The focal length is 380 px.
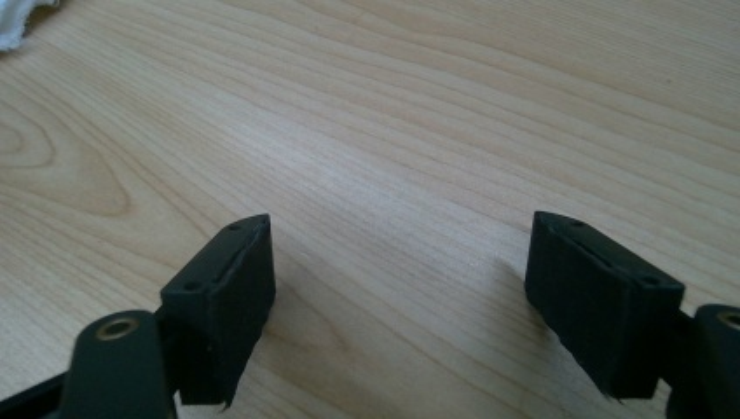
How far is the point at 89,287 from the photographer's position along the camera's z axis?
10.7 cm

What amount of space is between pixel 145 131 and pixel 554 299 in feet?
0.457

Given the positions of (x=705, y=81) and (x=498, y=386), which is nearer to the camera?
(x=498, y=386)

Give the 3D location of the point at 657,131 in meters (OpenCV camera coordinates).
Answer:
(0.103, -0.028, 0.135)

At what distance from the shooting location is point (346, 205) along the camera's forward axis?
12.1 cm

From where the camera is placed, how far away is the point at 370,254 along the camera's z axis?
113mm

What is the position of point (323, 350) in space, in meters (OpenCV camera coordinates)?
(-0.012, 0.037, 0.099)

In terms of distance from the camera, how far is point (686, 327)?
0.062 m

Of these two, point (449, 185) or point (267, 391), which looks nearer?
point (267, 391)

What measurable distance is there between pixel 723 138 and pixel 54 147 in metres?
0.234

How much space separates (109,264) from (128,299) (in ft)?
0.045

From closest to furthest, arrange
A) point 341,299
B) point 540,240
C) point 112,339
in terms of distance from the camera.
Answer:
1. point 112,339
2. point 540,240
3. point 341,299

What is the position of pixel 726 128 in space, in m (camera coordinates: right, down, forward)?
(0.129, -0.029, 0.136)

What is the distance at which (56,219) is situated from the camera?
11.7cm

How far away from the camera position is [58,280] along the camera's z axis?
10.8 centimetres

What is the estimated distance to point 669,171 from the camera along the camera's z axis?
0.127m

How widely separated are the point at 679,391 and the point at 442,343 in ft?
0.166

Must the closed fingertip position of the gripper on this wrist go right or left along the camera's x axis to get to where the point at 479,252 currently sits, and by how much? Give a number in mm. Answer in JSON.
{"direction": "right", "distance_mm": 24}

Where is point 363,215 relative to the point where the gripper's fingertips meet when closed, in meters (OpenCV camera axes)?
(-0.011, -0.005, 0.007)

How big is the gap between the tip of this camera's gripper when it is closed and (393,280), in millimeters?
14

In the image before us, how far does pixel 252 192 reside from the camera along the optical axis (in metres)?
0.123

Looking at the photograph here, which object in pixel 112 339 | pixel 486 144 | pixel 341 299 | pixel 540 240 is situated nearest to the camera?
pixel 112 339

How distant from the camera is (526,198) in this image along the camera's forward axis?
0.400ft

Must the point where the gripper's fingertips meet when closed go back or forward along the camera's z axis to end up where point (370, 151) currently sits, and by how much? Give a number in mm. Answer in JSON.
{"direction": "forward", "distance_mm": 19}

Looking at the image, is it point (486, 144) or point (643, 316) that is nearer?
point (643, 316)

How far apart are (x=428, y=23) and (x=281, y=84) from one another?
70 millimetres

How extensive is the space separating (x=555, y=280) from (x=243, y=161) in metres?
0.101
